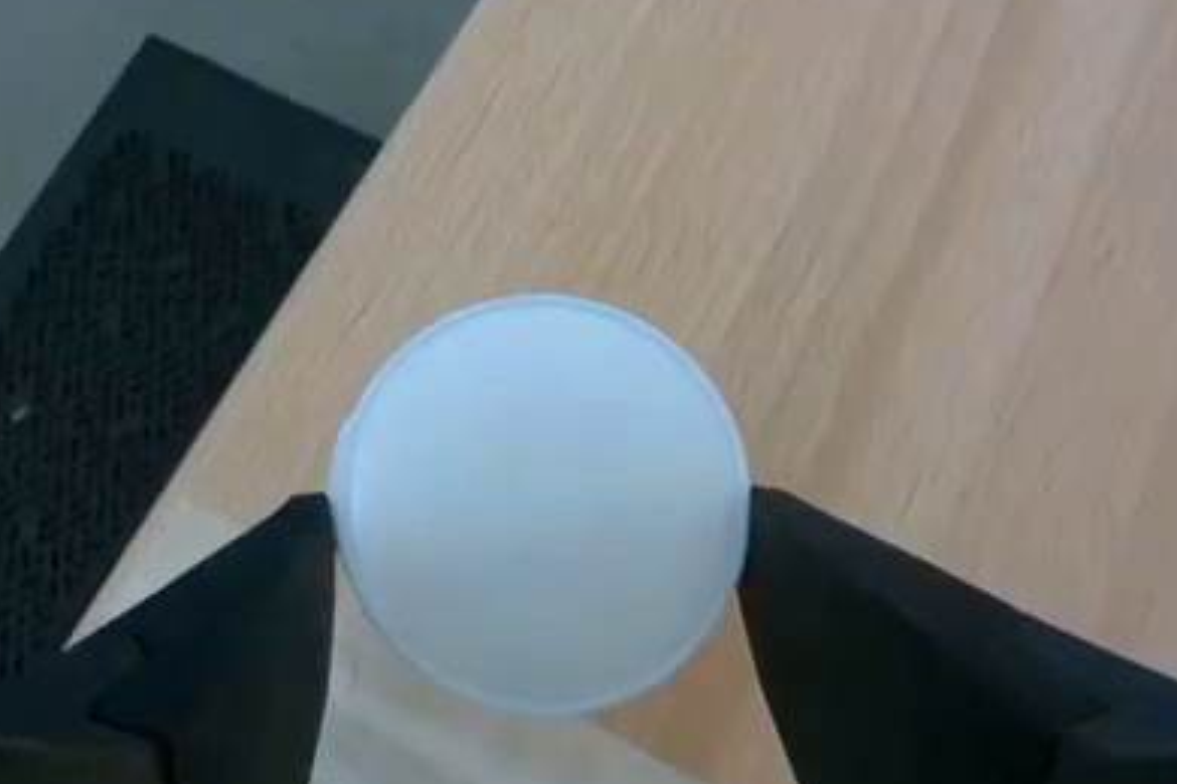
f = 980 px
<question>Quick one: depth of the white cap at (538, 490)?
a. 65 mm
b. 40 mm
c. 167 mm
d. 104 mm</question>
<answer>d.</answer>
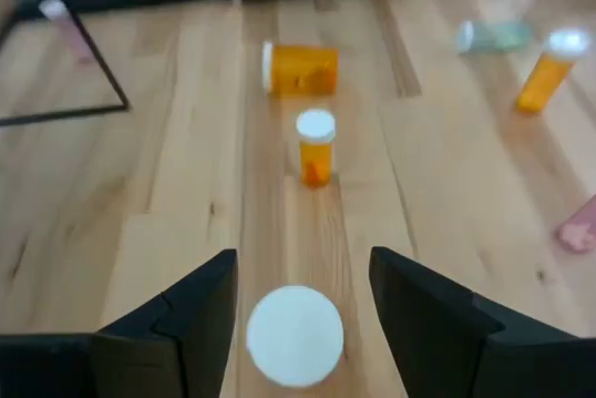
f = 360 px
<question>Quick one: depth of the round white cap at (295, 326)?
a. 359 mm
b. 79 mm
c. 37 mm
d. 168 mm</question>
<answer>d.</answer>
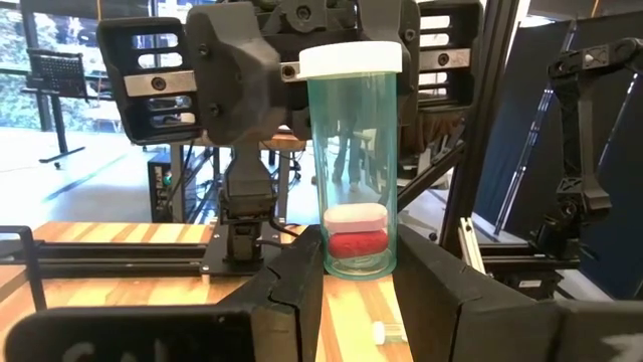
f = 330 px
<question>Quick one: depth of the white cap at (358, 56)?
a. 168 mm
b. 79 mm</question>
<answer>b.</answer>
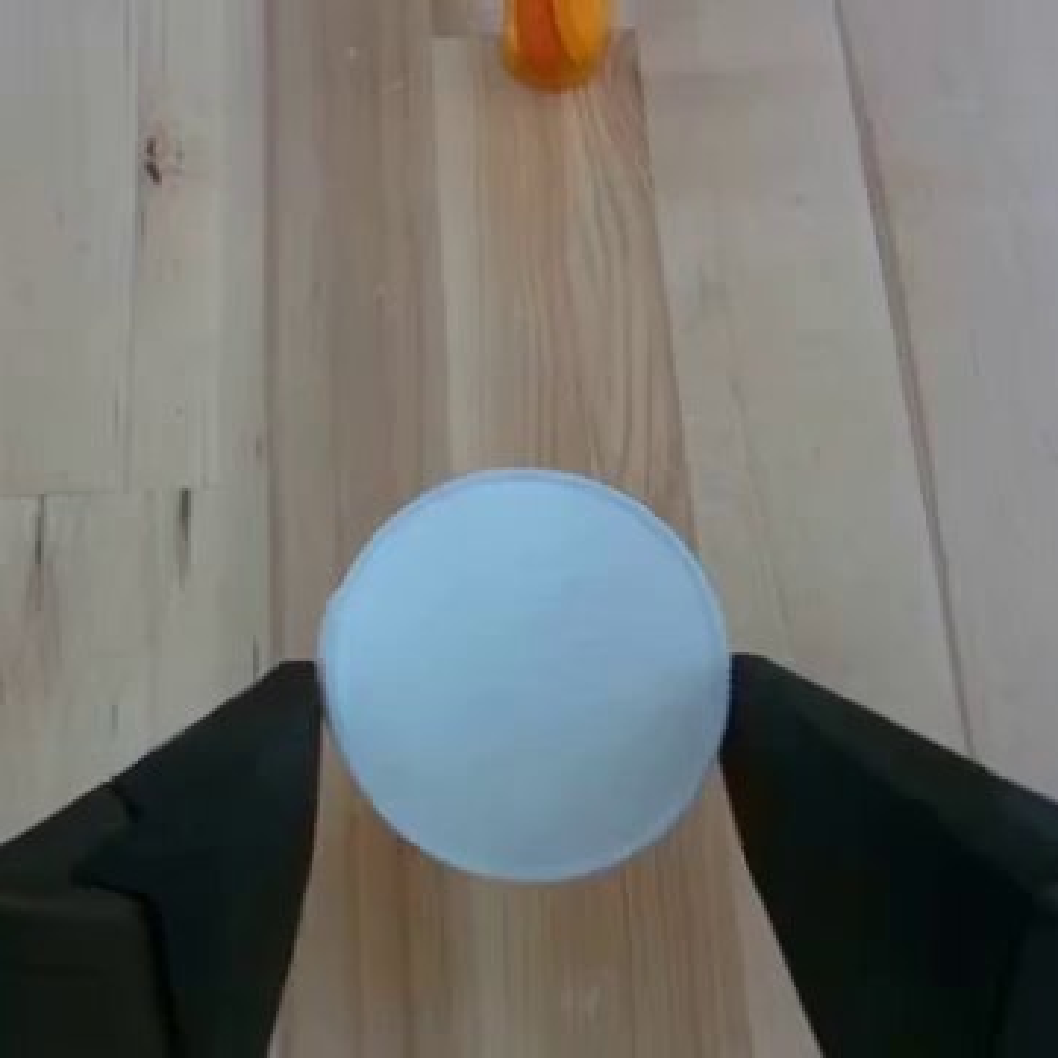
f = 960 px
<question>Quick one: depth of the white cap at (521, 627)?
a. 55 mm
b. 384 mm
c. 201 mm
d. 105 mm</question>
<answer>d.</answer>
